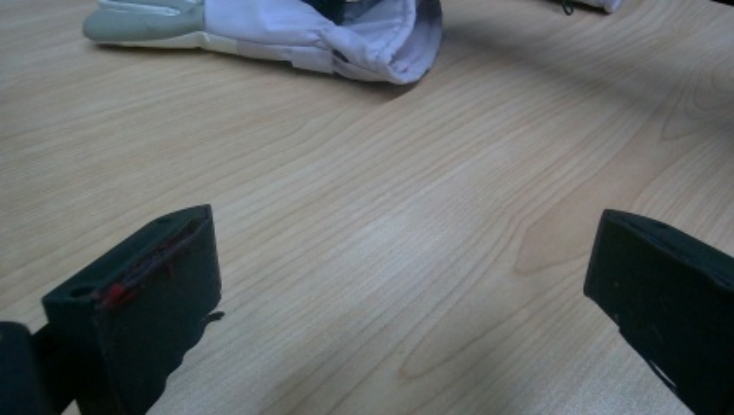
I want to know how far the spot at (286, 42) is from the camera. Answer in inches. Around 9.0 in
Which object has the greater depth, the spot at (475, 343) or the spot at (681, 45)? The spot at (681, 45)
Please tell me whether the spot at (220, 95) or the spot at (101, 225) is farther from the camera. The spot at (220, 95)
